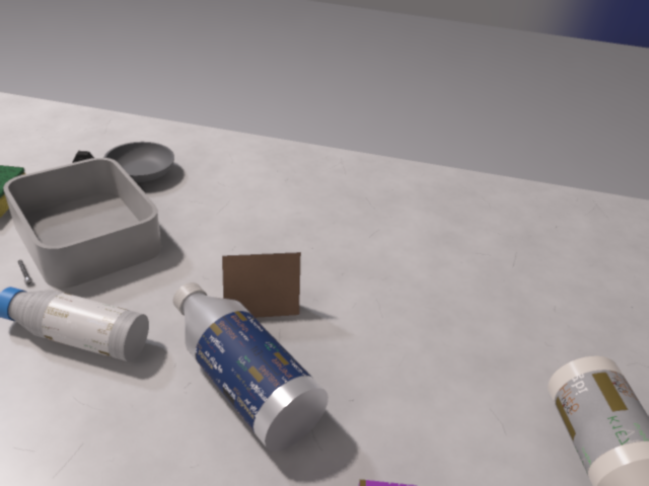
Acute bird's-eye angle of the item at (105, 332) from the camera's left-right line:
15 deg
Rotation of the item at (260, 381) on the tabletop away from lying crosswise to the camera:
50 deg
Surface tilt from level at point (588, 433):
67 deg
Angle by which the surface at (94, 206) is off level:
0 deg
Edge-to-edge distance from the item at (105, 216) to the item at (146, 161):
1.2 cm
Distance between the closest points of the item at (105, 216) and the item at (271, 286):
11.3 cm
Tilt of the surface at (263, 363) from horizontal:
9 deg
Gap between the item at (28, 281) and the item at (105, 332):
3.6 cm
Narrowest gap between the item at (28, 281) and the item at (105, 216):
1.0 cm
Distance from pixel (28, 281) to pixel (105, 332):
15.0 cm
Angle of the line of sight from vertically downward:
53 deg
